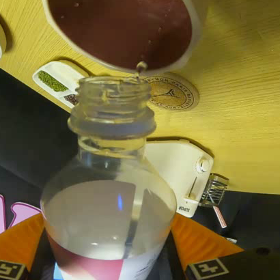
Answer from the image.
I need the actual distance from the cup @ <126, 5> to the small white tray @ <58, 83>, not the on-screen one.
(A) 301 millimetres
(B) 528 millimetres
A
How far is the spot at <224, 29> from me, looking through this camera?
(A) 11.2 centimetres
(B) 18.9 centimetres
B
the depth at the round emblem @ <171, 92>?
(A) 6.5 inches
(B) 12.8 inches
B
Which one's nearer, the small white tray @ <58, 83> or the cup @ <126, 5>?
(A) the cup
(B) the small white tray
A
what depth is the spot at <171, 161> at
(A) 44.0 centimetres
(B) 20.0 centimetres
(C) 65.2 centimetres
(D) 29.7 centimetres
A
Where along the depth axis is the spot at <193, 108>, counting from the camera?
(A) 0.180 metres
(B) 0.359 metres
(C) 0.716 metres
B
